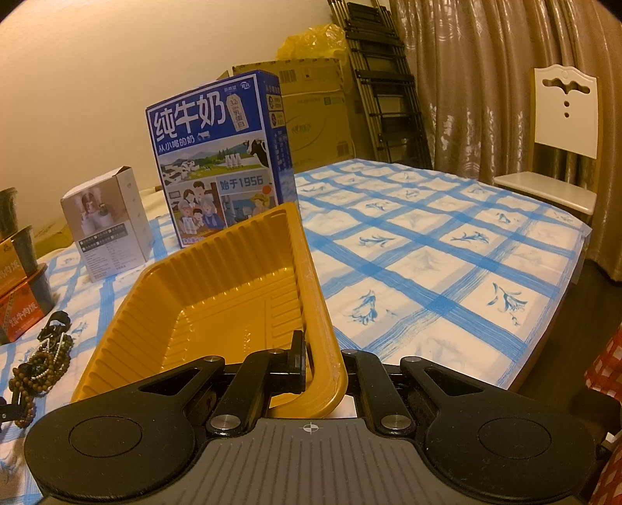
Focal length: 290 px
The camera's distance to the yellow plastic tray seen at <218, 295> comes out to 339 mm.
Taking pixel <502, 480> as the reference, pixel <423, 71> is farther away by 1313 mm.
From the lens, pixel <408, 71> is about 1425 mm away.
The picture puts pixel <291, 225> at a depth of 240 mm.
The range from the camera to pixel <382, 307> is 291 mm.
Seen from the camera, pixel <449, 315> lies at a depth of 262 mm.
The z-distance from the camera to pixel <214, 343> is 251 mm.
